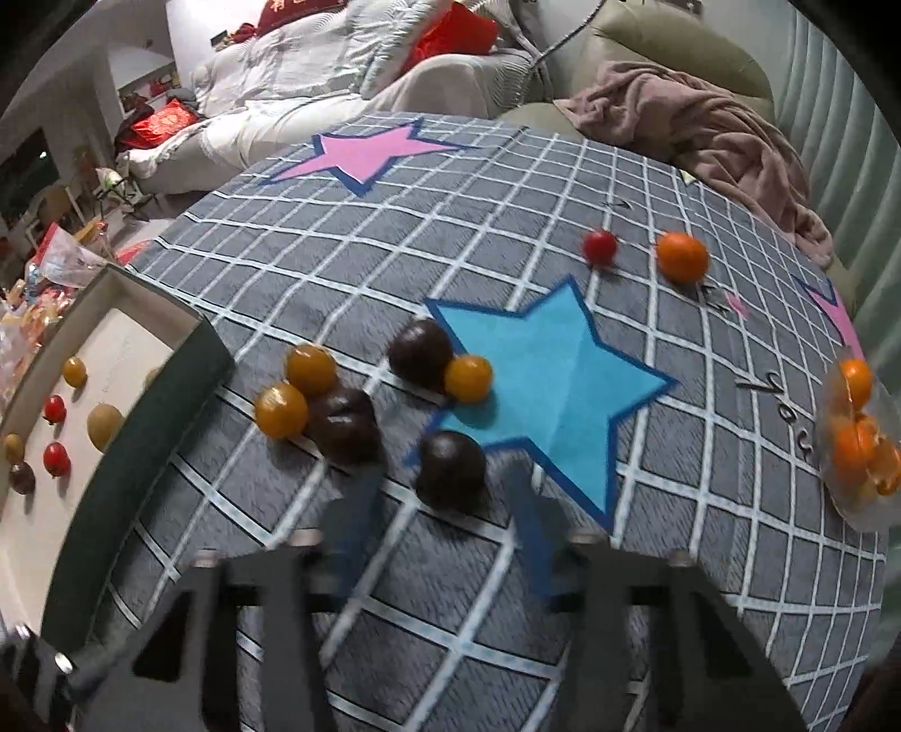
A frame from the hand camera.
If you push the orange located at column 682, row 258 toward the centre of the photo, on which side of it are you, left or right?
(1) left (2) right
2

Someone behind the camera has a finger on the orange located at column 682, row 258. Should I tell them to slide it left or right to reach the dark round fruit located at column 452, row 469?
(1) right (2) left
2

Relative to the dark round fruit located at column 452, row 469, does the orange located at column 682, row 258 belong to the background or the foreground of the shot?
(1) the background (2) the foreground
1

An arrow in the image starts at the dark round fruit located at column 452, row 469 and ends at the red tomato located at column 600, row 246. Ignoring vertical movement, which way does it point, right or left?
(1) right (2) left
1

